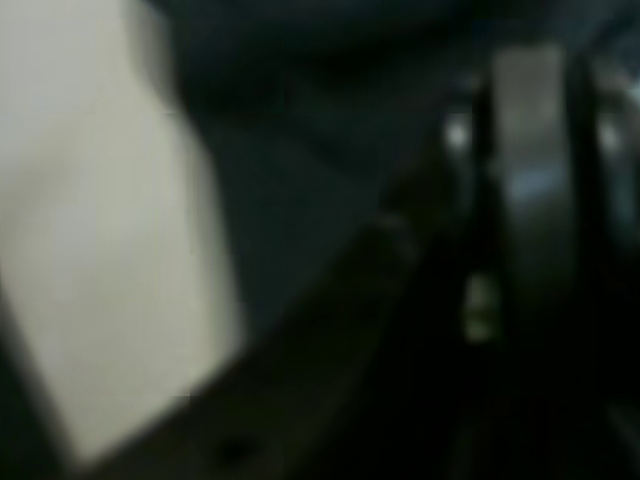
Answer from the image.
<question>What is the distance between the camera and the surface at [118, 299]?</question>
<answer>approximately 220 millimetres</answer>
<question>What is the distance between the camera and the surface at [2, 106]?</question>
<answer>approximately 262 millimetres</answer>
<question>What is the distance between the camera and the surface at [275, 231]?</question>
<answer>approximately 203 millimetres</answer>
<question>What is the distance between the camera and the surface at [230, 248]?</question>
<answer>approximately 207 millimetres</answer>
